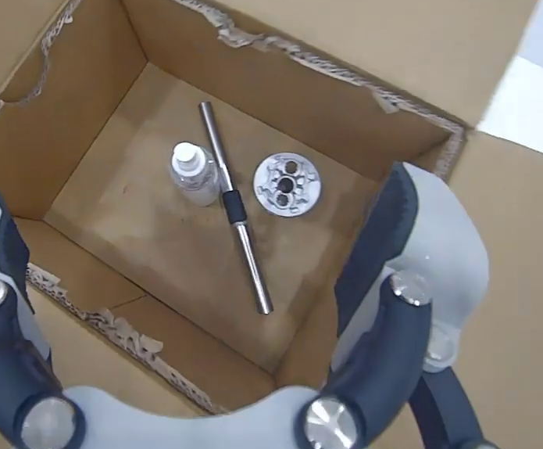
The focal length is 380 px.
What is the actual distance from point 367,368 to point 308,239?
33.2 cm

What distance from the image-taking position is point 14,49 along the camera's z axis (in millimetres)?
241

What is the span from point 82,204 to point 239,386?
0.775 feet

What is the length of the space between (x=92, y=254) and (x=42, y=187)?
87 millimetres

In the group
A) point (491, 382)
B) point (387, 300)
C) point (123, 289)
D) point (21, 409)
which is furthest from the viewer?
point (123, 289)

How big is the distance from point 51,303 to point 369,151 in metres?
0.276

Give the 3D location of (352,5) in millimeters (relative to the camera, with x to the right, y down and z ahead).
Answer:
(59, -152, 262)

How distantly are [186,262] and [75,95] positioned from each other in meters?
0.199

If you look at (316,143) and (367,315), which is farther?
(316,143)

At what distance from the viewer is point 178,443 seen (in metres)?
0.065

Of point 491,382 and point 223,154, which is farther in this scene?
point 223,154

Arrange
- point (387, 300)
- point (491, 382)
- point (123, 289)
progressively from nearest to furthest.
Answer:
point (387, 300) < point (491, 382) < point (123, 289)

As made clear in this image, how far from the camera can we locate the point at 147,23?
0.318 metres

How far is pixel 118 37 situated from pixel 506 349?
38.0 centimetres

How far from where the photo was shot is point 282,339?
39.5 centimetres

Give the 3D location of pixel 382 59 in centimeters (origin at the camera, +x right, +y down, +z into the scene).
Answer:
(7.7, -11.0, 26.3)

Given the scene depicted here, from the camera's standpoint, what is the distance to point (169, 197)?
0.397m

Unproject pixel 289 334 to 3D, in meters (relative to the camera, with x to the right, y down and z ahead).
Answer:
(0.013, 0.108, 0.397)

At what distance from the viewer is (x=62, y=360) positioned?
0.230m

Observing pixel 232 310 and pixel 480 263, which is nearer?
pixel 480 263

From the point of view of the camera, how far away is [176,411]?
0.236 m

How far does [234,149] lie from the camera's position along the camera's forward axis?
1.337ft

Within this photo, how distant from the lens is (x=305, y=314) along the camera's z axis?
1.318 feet
